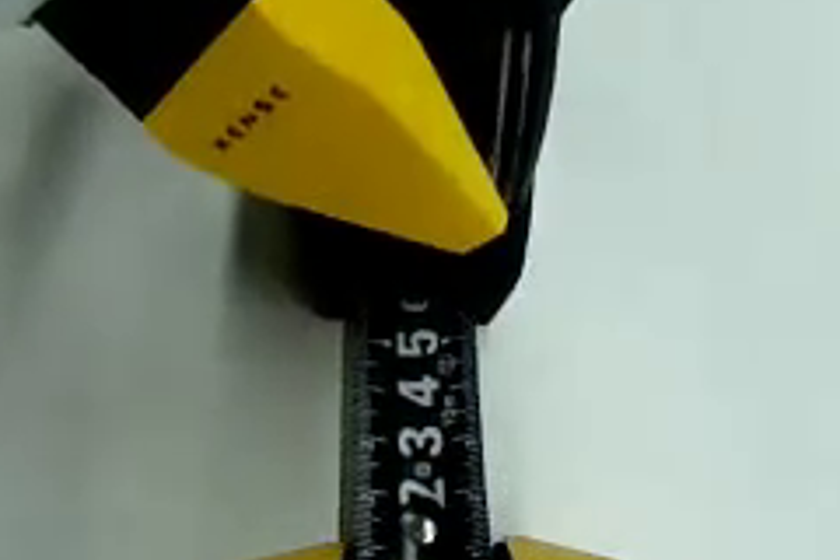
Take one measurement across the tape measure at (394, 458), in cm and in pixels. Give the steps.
Physical span ≈ 2.3 cm
Opposite edges: (346, 462), (482, 452)
Apparent span = √((482 - 346)² + (462 - 452)²) = 136 px
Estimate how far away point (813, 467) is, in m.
0.137
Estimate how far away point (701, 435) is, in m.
0.142
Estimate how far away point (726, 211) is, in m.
0.173
